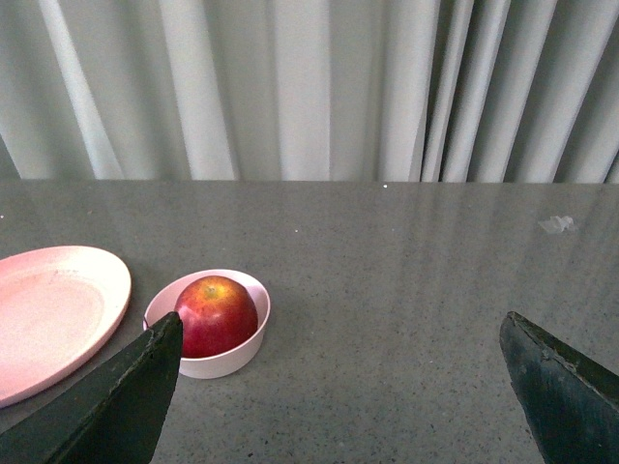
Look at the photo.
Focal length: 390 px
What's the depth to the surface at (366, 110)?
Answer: 64.8 centimetres
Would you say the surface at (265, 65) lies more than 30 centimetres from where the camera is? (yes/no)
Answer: Yes
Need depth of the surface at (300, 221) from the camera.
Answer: 59.7 centimetres
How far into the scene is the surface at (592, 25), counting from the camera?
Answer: 54.2 centimetres
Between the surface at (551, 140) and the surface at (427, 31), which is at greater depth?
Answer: The surface at (551, 140)
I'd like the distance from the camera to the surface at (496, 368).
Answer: 36.6 centimetres
